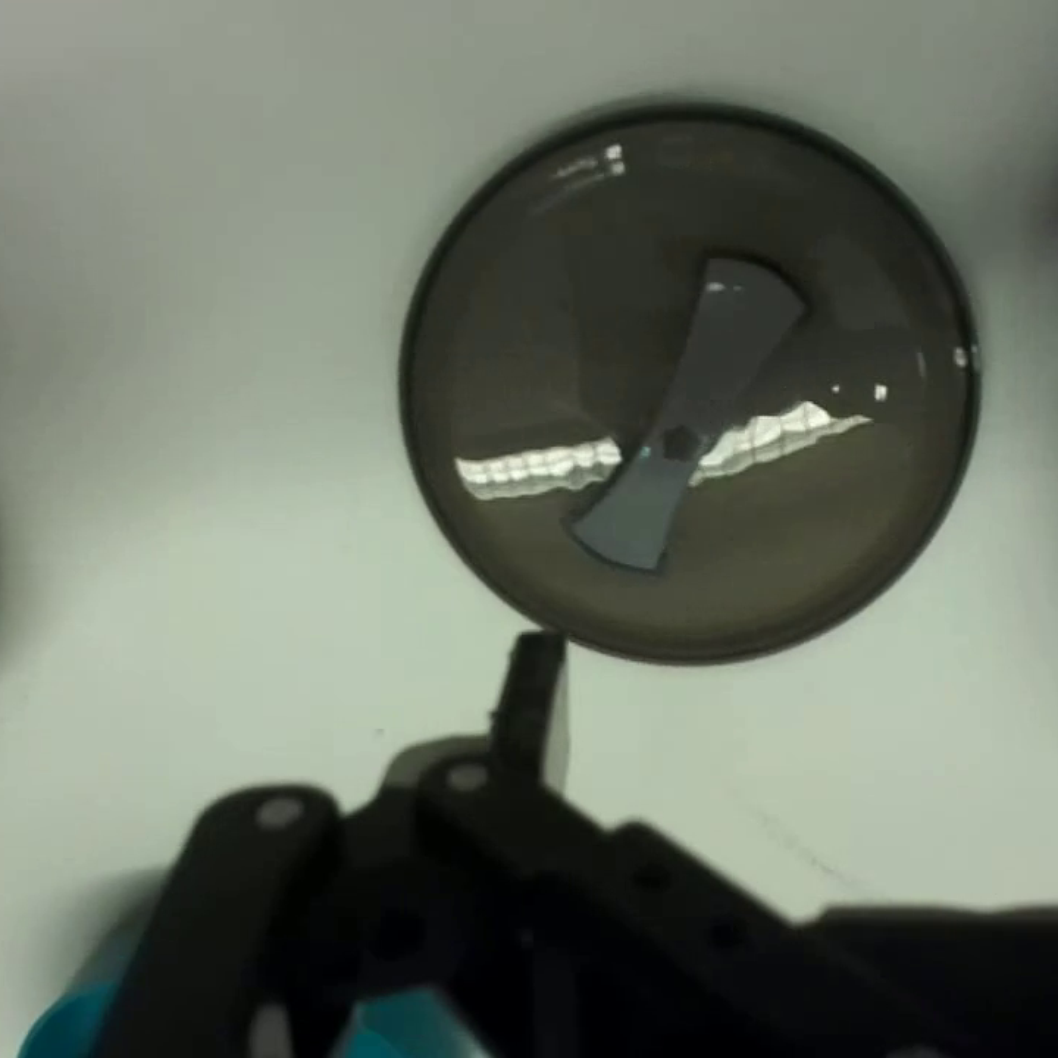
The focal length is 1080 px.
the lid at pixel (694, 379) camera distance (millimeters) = 198
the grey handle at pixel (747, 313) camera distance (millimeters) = 195
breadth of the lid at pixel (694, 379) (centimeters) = 11.0
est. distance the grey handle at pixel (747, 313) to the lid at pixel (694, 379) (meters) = 0.015
